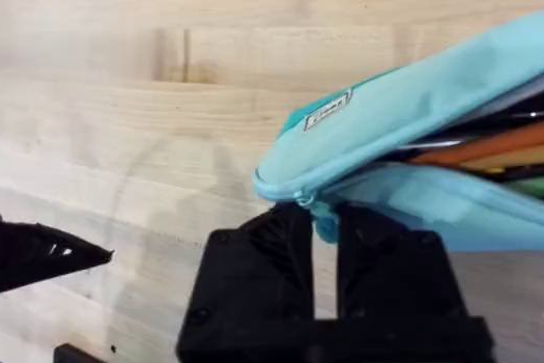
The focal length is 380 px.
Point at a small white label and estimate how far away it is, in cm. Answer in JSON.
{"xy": [339, 103], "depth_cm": 22.5}
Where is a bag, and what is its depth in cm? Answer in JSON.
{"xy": [495, 71], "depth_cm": 18.1}
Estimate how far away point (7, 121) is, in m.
0.453
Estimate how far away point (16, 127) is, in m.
0.445
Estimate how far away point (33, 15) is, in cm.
42.4
